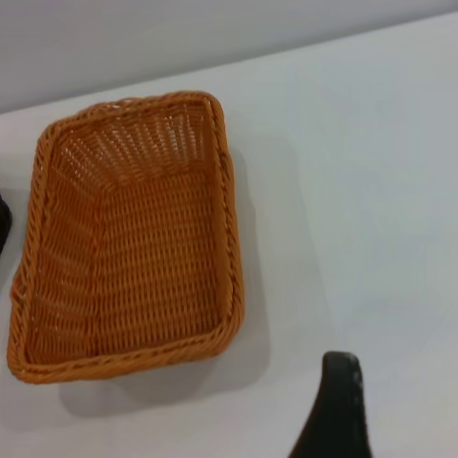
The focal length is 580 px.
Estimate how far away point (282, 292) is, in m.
0.548
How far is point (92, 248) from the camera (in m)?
0.606
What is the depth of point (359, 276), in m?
0.546
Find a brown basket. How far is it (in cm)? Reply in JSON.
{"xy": [123, 234], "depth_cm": 61.6}
